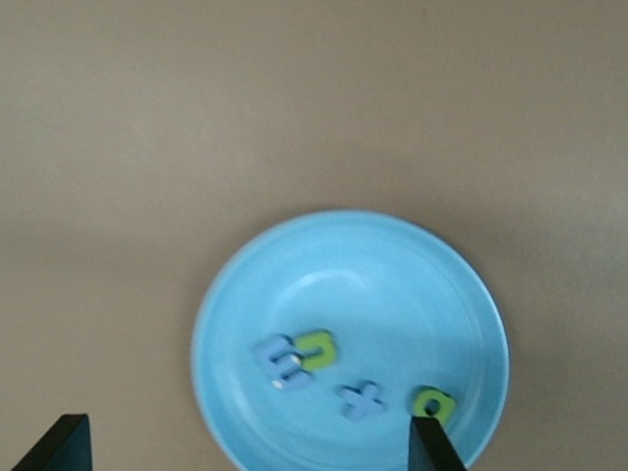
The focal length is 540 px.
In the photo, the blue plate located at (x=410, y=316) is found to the right of the gripper.
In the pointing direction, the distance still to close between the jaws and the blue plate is nineteen centimetres.
